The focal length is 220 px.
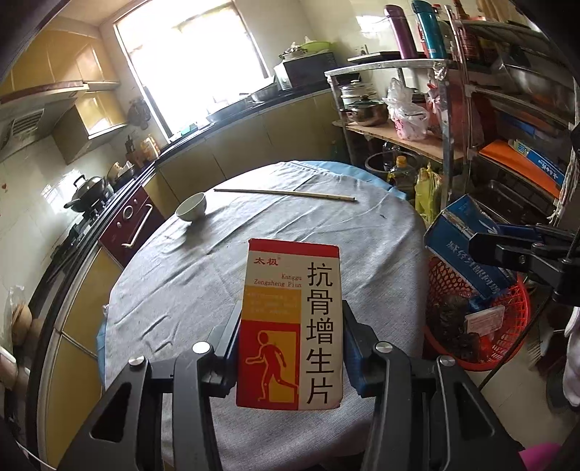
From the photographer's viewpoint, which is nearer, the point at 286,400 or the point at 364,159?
the point at 286,400

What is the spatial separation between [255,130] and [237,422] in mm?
1638

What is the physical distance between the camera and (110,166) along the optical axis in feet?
4.837

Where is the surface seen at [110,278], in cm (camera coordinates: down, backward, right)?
(11.8, -65.8, -70.5)

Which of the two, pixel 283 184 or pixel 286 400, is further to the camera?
pixel 283 184

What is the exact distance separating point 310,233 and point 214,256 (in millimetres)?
228

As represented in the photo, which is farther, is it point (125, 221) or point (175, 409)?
point (125, 221)

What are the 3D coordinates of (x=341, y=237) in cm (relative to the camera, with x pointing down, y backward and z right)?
(-2.1, -40.1, 9.4)

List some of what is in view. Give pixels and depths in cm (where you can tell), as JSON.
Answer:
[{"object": "long thin stick", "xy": [286, 193], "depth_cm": 58.2}, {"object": "stove", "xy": [92, 215]}, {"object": "metal shelf rack", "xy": [446, 130], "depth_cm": 42.4}, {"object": "red mesh basket", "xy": [508, 326]}, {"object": "blue carton", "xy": [460, 250], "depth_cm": 11.6}, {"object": "round table", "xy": [254, 232]}]

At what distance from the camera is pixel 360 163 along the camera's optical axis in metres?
1.142

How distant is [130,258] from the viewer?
0.821m

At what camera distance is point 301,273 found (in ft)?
0.344

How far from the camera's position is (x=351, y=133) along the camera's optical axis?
1.031 metres

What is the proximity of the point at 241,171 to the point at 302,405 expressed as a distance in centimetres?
168.5

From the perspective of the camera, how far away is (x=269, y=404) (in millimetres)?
75

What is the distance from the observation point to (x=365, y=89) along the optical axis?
3.493ft

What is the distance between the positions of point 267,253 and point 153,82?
2.433 meters

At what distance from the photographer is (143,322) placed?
416mm
